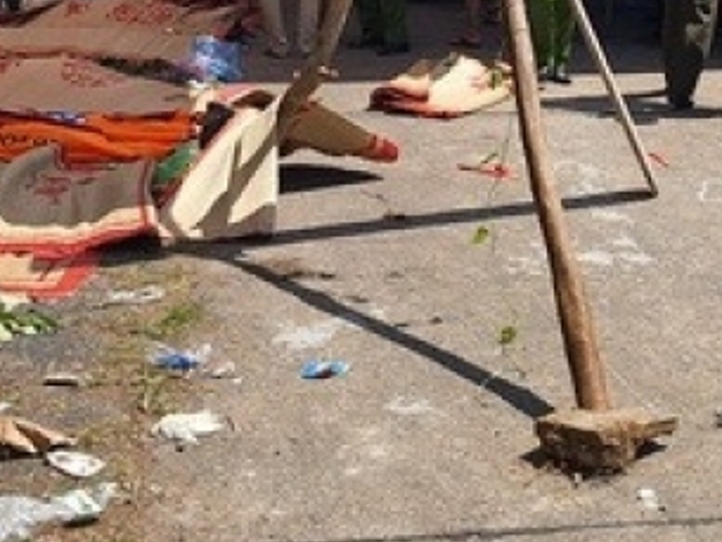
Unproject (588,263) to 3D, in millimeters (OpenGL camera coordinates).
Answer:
(933, 27, -6984)

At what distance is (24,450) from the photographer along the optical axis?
518 centimetres

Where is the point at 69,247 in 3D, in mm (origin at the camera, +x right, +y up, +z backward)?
(-1184, 102, -7200)

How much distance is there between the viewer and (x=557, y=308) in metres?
6.00

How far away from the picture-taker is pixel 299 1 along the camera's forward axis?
39.9 ft

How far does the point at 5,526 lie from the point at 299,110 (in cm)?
376

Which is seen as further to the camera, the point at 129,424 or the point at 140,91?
the point at 140,91

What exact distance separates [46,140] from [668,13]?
3.82 metres

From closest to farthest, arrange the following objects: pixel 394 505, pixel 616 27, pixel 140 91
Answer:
pixel 394 505, pixel 140 91, pixel 616 27

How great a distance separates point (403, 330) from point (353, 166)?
2.62 m

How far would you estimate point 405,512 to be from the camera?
4685 mm

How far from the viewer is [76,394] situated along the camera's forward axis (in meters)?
5.75

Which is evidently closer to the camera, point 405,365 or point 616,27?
point 405,365

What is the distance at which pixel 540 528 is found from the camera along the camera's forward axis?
14.8 ft

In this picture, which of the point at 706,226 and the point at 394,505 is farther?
the point at 706,226

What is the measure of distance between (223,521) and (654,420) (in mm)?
1262

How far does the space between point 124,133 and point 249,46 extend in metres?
4.44

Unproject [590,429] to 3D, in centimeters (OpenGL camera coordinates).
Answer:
(64, -45, -479)

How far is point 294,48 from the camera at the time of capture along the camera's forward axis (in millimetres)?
12358

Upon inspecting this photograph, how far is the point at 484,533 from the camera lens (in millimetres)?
4515

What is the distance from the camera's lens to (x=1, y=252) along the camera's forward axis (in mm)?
7221

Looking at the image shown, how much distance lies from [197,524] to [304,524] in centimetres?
28

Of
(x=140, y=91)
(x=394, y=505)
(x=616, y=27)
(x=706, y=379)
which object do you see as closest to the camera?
(x=394, y=505)
